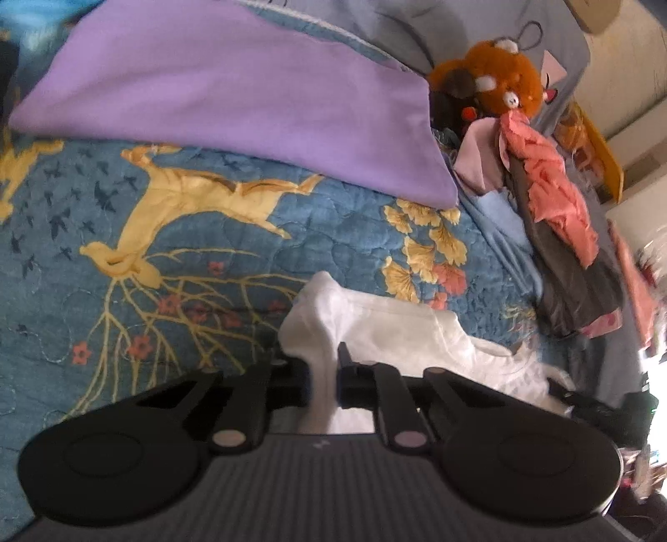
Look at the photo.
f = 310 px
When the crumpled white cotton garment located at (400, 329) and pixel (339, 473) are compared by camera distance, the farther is the crumpled white cotton garment located at (400, 329).
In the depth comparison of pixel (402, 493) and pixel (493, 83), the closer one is pixel (402, 493).
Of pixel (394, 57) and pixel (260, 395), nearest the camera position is pixel (260, 395).
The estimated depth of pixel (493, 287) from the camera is 315 mm.
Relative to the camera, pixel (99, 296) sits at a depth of 121 mm.
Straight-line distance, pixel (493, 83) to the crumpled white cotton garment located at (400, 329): 404 mm.
